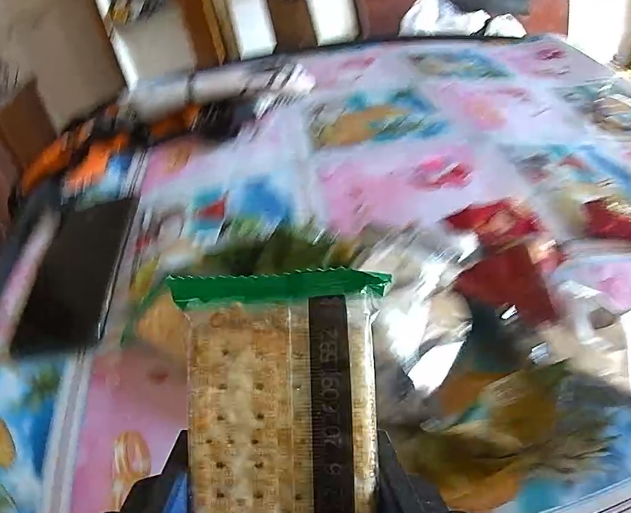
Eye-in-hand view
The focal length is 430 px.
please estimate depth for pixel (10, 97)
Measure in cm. 114.2 cm
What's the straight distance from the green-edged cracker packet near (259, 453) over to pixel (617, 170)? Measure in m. 0.376 m
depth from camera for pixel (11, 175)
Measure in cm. 114.1 cm
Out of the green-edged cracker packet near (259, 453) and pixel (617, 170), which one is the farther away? Pixel (617, 170)
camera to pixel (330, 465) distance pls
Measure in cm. 8.7 cm
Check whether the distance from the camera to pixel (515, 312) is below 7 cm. Nope
